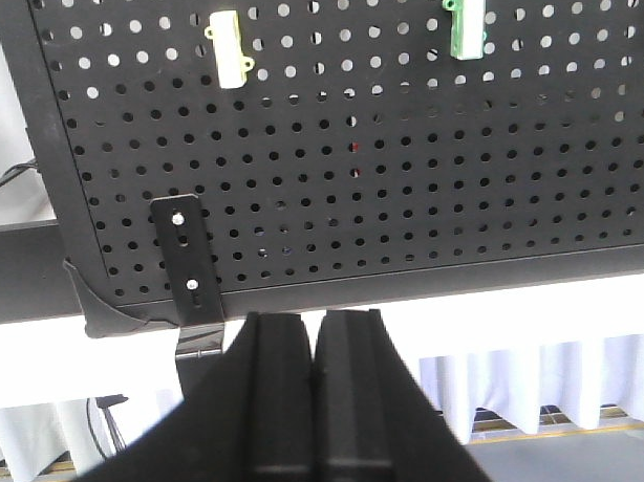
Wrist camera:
Q: Which object has the greater depth, the pale yellow switch at (229, 50) or the mounting bracket at (185, 258)?
A: the mounting bracket
Q: Which is at less depth: the point at (367, 8) or the point at (533, 191)?
A: the point at (367, 8)
Q: Estimate how far the mounting bracket at (185, 258) lies from the pale yellow switch at (229, 50) in the physical scene. Round it.
A: 13 centimetres
Q: In this picture, how far from the camera is the point at (503, 138)? Round it.
A: 31 centimetres
Q: Estimate the camera's range to the point at (304, 344). Round it.
A: 10 centimetres
Q: As seen in the photo, which lies farther from the camera: the point at (74, 447) or the green switch at (467, 23)?
A: the point at (74, 447)
Q: What depth does the camera see the point at (175, 276) at? Round it.
A: 33 centimetres
Q: Depth to the point at (89, 140), please. Round it.
A: 29 centimetres
